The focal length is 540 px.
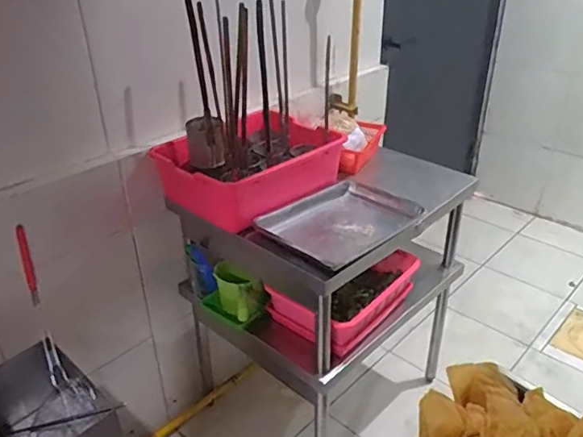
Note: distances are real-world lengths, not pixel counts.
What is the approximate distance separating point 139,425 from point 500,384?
4.011 ft

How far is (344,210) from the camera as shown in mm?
1451

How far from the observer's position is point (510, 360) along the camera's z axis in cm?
193.8

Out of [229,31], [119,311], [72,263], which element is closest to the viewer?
[229,31]

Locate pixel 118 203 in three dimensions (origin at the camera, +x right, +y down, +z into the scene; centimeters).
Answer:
(-44.4, -3.9, 138.9)

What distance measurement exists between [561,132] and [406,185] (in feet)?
4.691

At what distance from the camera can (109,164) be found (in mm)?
1316

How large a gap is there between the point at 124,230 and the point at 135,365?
0.459 m

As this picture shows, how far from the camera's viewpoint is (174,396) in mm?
1690

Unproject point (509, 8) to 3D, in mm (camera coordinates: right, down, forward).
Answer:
(976, -942, 2407)

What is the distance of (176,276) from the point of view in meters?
1.641

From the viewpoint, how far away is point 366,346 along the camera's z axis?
1.400 metres

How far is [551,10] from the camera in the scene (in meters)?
2.287

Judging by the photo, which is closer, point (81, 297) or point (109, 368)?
point (81, 297)

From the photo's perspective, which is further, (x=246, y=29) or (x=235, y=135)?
(x=235, y=135)

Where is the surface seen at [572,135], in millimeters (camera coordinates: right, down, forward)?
(1306, -389, 2499)

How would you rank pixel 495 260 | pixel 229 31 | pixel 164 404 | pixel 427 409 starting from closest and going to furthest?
pixel 427 409 → pixel 229 31 → pixel 164 404 → pixel 495 260

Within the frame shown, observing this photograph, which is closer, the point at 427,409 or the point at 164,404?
the point at 427,409

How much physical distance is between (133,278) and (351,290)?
590 millimetres

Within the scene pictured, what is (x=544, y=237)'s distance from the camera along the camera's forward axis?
259.8 cm

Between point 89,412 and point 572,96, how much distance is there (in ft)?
7.731

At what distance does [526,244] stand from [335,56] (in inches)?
57.83

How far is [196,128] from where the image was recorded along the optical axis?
4.227 ft
